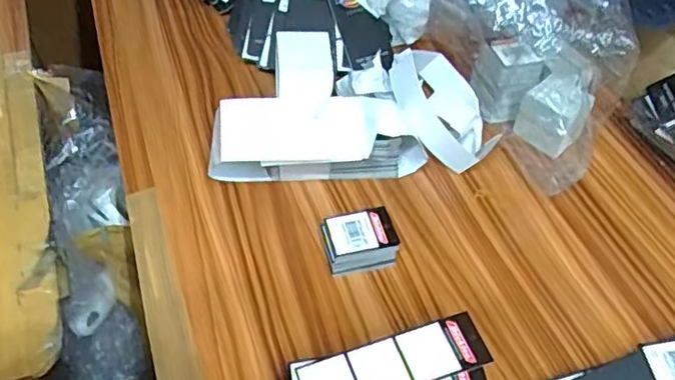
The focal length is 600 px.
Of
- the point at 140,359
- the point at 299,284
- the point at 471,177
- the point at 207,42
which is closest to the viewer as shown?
the point at 299,284

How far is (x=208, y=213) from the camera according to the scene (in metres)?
0.508

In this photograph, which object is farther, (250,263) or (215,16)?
(215,16)

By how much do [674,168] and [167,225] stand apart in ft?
1.477

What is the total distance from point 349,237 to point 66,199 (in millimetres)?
281

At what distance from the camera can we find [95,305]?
0.544 meters

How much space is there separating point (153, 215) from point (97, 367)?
0.584ft

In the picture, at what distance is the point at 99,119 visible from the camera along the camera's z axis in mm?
644

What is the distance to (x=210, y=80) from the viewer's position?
2.047 feet

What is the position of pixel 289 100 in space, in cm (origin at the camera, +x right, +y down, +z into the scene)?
(-3.7, -7.0, 47.4)

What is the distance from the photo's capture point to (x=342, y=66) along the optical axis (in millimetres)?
608

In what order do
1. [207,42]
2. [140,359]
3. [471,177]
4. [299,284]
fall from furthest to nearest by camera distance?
[207,42] → [140,359] → [471,177] → [299,284]

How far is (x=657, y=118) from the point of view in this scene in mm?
514

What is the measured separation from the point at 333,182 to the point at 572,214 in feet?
0.659

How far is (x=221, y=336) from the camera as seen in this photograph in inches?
17.00

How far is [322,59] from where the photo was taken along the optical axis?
0.484 meters

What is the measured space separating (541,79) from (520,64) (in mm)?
28

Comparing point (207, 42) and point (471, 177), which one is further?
point (207, 42)

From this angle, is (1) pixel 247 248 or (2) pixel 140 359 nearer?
(1) pixel 247 248

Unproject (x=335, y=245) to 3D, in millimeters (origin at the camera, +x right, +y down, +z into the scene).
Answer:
(-1, 42, 459)

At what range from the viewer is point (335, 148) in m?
0.473

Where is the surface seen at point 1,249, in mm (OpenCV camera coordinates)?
(-258, 46, 464)

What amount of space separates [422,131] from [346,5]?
0.173 meters
